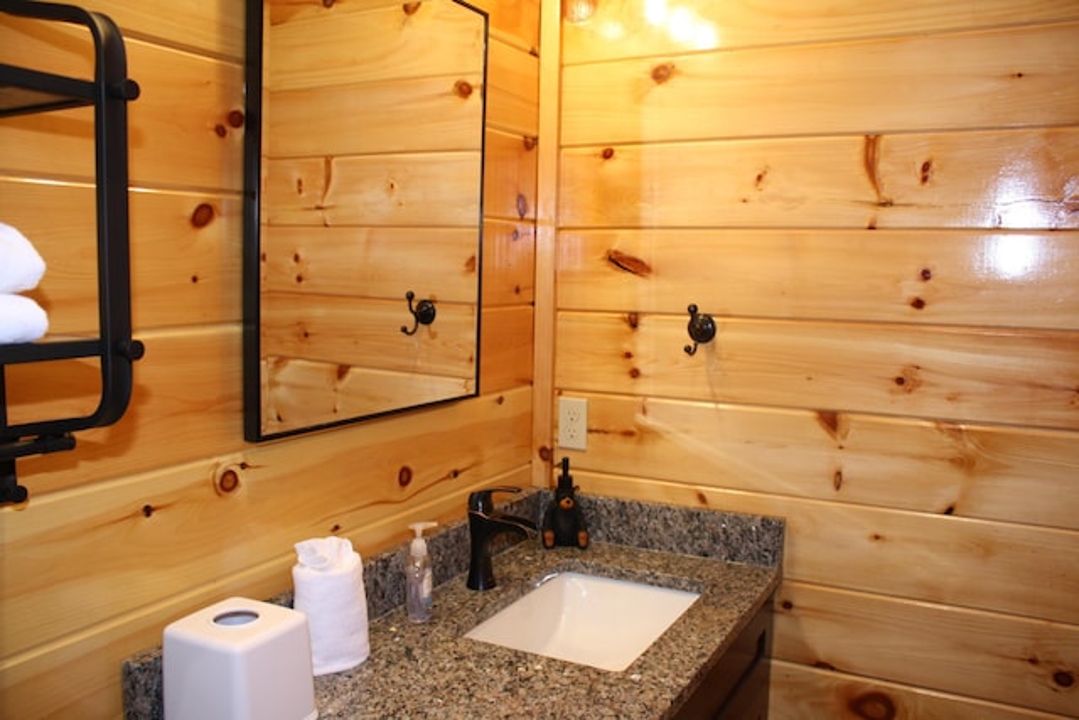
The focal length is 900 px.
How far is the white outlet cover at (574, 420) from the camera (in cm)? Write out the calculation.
Opposite edges: (573, 397), (572, 450)
Actual size ≈ 11.9 cm
Size in pixels = √((573 - 572)² + (450 - 397)²) = 53 px
Depth = focal length · actual size / size in pixels = 900 · 11.9 / 53 = 202.1 cm
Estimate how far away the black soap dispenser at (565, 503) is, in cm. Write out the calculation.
Opposite edges: (565, 457), (565, 547)
Actual size ≈ 19.4 cm
Size in pixels = 547 - 457 = 90 px
Depth = focal length · actual size / size in pixels = 900 · 19.4 / 90 = 194.0 cm
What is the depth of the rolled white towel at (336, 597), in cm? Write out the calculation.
Opposite edges: (323, 537), (338, 673)
Actual size ≈ 19.9 cm
Size in pixels = √((338 - 323)² + (673 - 537)²) = 137 px
Depth = focal length · actual size / size in pixels = 900 · 19.9 / 137 = 130.7 cm
